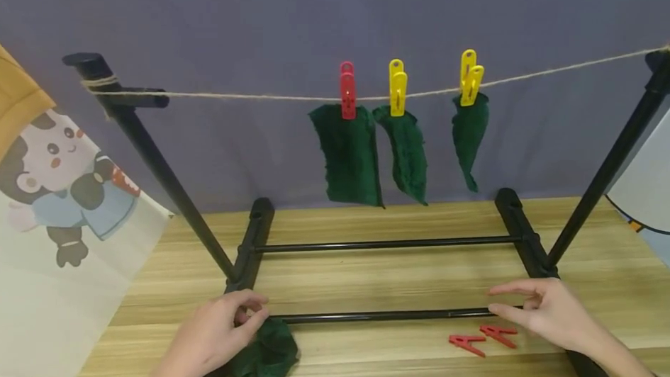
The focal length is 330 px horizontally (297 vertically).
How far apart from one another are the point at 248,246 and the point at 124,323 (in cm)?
23.4

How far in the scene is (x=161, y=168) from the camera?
403 millimetres

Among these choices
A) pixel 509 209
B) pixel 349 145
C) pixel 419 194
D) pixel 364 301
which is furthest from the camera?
pixel 509 209

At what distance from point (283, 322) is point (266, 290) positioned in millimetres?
107

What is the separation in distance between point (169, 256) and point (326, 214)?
0.329 meters

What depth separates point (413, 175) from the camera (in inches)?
14.91

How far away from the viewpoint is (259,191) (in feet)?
2.462

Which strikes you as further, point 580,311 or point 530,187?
point 530,187

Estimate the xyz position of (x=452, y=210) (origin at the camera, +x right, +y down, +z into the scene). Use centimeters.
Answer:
(26.4, 5.6, 72.1)

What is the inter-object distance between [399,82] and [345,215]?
477mm

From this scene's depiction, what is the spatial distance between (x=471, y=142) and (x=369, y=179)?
122mm

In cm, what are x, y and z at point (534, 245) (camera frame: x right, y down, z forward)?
(36.7, 11.7, 57.4)

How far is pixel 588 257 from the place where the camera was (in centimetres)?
58.8

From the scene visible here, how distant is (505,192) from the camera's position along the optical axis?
2.265ft

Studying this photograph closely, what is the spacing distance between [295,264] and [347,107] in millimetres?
442

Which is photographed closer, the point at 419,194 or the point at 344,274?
the point at 419,194

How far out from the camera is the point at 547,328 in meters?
0.363

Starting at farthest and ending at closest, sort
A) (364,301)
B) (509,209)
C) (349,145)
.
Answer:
(509,209) → (364,301) → (349,145)

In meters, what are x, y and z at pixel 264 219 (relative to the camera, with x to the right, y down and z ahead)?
(-0.149, 0.074, 0.732)

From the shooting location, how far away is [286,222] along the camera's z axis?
735mm

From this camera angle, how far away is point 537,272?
552mm

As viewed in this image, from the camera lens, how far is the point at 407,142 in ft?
1.154
